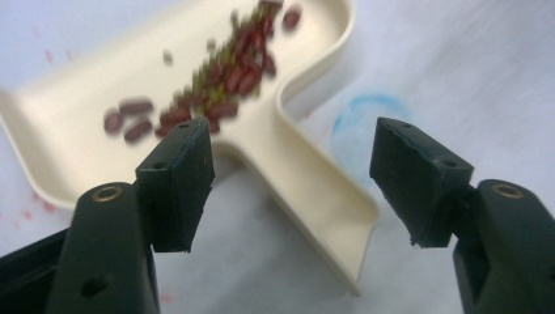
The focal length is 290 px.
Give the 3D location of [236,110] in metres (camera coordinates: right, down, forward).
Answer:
(-0.021, -0.024, 0.145)

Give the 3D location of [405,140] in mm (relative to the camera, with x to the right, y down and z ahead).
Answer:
(34, -4, 75)

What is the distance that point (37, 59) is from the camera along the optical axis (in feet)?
0.547

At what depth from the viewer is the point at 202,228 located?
0.126m

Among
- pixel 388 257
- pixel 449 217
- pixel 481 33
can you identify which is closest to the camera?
pixel 449 217

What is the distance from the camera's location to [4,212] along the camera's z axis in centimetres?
13.2

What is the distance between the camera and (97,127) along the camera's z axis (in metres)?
0.147

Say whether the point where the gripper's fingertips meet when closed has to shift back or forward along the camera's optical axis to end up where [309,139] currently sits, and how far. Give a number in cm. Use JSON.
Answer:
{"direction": "forward", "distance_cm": 2.9}

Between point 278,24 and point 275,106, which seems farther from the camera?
point 278,24

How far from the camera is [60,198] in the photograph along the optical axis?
0.132m

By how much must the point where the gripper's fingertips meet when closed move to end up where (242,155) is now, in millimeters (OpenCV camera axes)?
(-21, 4, 28)

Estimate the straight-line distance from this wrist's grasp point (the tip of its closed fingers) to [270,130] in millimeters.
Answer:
37

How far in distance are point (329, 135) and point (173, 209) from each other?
96 mm

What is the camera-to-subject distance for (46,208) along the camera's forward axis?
132 mm

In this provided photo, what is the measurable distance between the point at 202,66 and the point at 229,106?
33 mm

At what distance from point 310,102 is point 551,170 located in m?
0.116

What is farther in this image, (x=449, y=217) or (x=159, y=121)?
(x=159, y=121)

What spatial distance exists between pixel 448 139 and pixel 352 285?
0.276 feet

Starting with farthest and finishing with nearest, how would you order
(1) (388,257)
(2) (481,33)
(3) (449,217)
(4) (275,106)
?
1. (2) (481,33)
2. (4) (275,106)
3. (1) (388,257)
4. (3) (449,217)

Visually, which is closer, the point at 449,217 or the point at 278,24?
the point at 449,217

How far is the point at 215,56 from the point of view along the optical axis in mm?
159

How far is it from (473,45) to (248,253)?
165mm

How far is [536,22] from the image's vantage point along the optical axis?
6.41 inches

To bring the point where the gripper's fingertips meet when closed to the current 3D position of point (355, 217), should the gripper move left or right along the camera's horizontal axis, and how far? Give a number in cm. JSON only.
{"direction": "right", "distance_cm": 3.0}

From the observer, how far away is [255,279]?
0.385 feet

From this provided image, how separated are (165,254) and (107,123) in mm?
76

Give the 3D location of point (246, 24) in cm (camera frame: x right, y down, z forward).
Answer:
(-1.8, -7.8, 16.5)
